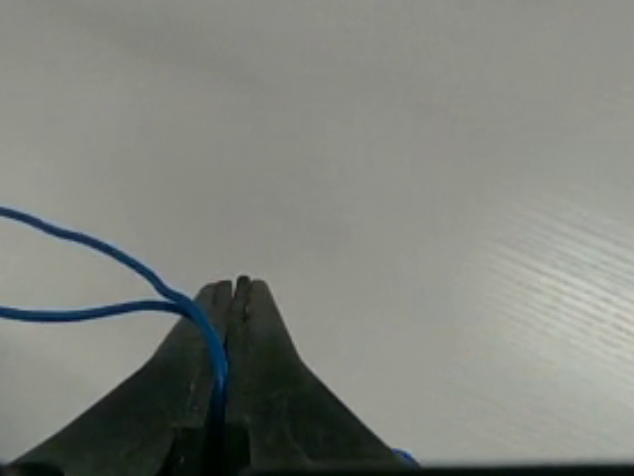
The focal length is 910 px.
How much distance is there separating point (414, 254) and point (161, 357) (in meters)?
0.274

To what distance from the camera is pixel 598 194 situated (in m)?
0.375

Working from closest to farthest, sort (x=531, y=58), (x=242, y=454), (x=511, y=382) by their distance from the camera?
(x=242, y=454) < (x=511, y=382) < (x=531, y=58)

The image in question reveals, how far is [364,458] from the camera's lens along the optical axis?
3.12 inches

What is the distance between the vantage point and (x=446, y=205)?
1.247 feet

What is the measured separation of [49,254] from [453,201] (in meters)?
0.176

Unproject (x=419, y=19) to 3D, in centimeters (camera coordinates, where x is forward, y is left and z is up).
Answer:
(40.2, -4.5, 9.7)

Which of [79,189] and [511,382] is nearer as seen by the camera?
[511,382]

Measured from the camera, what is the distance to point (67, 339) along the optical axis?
0.385 metres

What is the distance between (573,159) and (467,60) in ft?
0.203

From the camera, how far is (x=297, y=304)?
1.237 ft

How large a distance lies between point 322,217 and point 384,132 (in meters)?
0.046

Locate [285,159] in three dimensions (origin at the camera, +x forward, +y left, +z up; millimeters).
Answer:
(393, 14, 34)

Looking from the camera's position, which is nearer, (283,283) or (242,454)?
(242,454)

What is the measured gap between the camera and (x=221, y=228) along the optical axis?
38.9 centimetres

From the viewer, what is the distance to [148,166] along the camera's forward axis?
0.400 meters

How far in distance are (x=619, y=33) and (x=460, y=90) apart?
0.072 metres

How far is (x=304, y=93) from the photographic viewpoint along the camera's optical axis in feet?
1.311

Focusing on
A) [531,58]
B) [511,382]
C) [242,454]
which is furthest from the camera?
[531,58]

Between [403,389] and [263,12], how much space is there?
0.179 m

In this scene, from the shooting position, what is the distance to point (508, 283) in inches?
14.56

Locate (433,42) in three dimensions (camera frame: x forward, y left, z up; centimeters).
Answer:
(39.8, -5.1, 8.6)
